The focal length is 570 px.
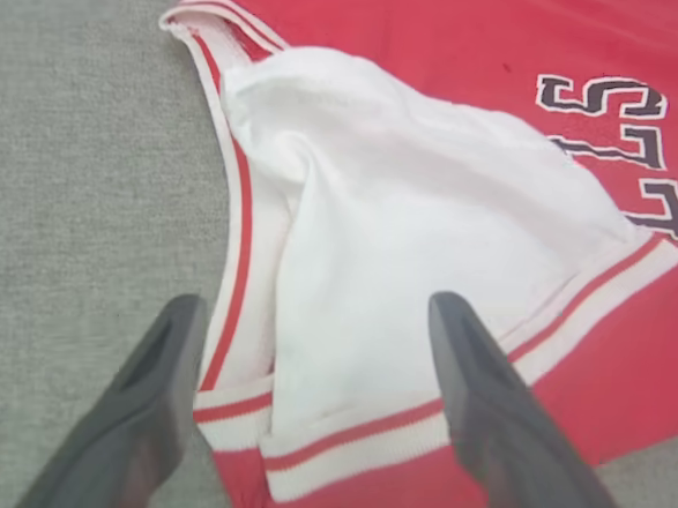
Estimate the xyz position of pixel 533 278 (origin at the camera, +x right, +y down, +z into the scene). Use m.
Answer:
(0.064, 0.008, 0.184)

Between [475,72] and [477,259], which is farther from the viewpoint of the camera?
[475,72]

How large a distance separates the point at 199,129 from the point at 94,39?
0.188ft

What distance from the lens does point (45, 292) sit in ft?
0.536

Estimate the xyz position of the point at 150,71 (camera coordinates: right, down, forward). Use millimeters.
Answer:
(-70, -69, 214)

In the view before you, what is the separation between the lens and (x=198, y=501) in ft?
0.489

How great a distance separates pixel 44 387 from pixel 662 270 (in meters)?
0.199

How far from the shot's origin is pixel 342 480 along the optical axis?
148 mm

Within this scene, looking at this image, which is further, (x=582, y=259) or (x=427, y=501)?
(x=582, y=259)

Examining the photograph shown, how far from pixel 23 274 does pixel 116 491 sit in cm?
11.9

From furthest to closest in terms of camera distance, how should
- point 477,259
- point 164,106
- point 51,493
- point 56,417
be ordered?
1. point 164,106
2. point 477,259
3. point 56,417
4. point 51,493

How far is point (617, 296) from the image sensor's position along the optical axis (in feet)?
0.620

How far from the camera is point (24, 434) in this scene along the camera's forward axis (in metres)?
0.145

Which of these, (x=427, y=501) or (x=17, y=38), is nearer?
(x=427, y=501)

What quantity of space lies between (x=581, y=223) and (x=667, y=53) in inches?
6.68

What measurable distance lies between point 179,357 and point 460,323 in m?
0.046

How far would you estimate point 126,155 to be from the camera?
0.630 feet

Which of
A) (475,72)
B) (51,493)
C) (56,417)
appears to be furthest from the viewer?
(475,72)

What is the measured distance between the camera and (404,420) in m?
0.153

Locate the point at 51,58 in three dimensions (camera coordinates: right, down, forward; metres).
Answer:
(-0.105, -0.072, 0.206)

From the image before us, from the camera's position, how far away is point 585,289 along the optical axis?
187 millimetres

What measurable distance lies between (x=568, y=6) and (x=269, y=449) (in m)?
0.276

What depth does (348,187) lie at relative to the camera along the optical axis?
0.584 ft
